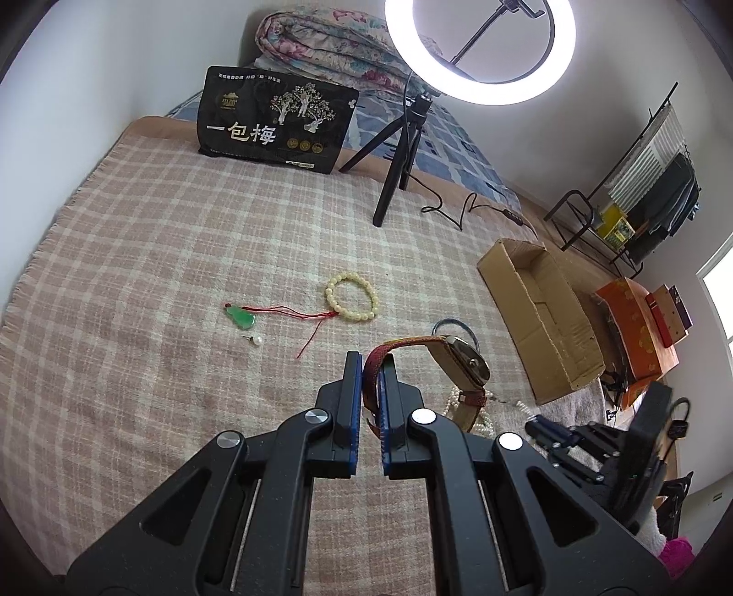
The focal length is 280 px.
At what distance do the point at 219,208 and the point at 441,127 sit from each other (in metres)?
1.021

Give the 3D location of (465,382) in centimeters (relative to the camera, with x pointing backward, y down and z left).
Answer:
(-12.2, 4.4, -4.6)

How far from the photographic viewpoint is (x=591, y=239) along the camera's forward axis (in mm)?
1994

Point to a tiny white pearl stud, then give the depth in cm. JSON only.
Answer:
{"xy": [257, 340], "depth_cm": 24.0}

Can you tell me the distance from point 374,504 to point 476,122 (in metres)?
1.869

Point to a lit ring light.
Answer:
(479,46)

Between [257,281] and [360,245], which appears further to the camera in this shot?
[360,245]

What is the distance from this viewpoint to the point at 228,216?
31.0 cm

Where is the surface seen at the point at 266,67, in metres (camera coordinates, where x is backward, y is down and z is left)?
(-0.750, -0.812, 0.368)

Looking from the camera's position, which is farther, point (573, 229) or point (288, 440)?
point (573, 229)

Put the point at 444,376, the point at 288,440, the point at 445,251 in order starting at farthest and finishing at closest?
the point at 445,251
the point at 444,376
the point at 288,440

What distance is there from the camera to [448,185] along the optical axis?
1.914 feet

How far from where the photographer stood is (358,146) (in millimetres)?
579

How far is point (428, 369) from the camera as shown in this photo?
0.971 ft

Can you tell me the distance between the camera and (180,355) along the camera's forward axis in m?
0.204

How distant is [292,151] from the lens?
390 millimetres

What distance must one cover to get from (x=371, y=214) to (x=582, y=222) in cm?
187.7

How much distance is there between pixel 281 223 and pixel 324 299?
117mm

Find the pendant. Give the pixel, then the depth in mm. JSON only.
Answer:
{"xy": [242, 317], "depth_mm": 250}

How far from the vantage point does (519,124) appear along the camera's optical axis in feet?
4.645
